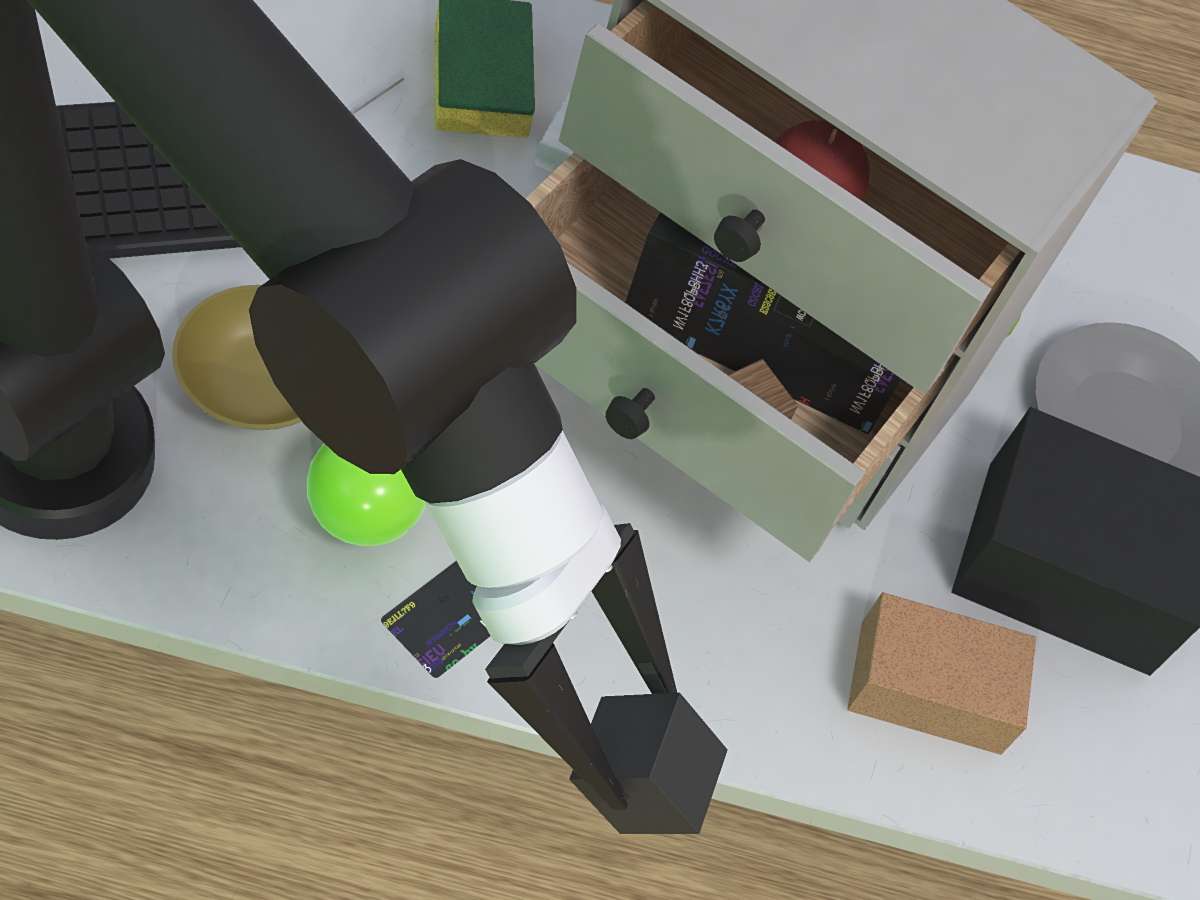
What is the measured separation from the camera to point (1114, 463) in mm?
1296

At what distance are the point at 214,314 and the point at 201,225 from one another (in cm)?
7.8

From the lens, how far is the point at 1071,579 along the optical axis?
49.30 inches

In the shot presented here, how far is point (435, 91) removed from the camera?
4.757 ft

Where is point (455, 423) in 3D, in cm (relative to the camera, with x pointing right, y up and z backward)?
(-5.8, 1.1, -78.0)

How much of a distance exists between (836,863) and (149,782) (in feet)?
2.52

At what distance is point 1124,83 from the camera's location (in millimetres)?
1138

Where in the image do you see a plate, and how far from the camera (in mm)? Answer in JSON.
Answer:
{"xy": [1126, 390], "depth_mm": 1428}

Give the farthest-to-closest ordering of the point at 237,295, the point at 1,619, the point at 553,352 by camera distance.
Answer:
1. the point at 1,619
2. the point at 237,295
3. the point at 553,352

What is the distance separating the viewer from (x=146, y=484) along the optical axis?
48.62 inches

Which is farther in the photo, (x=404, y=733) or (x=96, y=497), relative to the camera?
(x=404, y=733)

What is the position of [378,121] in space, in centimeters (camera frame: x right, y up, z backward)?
(-16.4, 24.4, -143.4)

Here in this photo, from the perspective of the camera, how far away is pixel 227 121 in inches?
30.14

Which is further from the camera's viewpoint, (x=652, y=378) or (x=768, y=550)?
(x=768, y=550)

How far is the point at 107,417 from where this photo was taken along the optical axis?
1.18 m

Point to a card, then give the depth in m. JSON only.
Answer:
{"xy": [439, 621], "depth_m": 1.233}

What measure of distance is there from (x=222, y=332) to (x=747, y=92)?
38.6 cm

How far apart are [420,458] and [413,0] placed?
0.79 m

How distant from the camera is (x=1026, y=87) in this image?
112.2 centimetres
